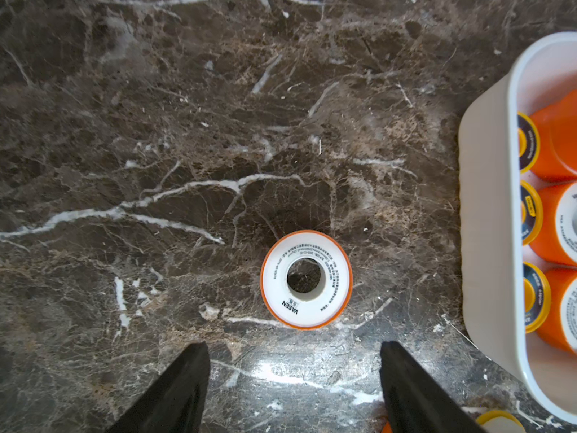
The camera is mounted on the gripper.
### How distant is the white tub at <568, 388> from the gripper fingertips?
~230 millimetres

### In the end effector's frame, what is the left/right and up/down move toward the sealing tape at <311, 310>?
right by 14 millimetres / down by 59 millimetres

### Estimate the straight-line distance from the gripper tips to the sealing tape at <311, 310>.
~96 millimetres

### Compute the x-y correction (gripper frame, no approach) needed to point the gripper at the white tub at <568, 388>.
right by 203 millimetres / down by 98 millimetres

